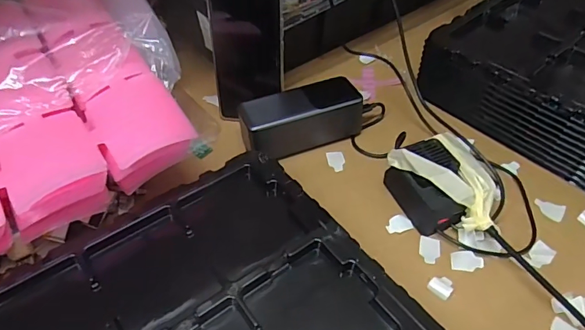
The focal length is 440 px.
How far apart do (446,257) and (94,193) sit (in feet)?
1.026

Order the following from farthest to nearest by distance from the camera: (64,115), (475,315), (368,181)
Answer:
(368,181), (64,115), (475,315)

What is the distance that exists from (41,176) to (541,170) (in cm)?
46.8

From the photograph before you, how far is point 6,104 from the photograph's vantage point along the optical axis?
391 millimetres

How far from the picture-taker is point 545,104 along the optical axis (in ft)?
1.384

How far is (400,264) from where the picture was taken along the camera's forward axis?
38.9cm

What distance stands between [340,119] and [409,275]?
18.4cm

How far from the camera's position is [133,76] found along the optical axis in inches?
16.56

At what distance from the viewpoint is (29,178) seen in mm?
353

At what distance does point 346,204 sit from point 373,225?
0.035m

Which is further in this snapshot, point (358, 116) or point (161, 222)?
point (358, 116)

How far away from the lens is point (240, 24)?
1.875 ft

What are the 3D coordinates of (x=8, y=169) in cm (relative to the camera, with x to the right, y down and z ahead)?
(-23.4, 0.4, 35.9)

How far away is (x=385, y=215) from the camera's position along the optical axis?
425 mm

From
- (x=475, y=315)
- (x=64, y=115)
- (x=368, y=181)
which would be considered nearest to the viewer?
(x=475, y=315)

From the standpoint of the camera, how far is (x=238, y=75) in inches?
21.73

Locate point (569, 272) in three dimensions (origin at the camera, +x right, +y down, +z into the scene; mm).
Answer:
(241, 93, 378)

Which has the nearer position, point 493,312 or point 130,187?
point 493,312

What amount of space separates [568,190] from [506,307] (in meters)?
0.151

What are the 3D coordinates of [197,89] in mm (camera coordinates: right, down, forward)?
(-119, -94, 545)

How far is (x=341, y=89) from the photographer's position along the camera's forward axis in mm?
479

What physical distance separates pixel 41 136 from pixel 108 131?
0.056 meters

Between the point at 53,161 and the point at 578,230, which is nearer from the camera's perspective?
the point at 53,161
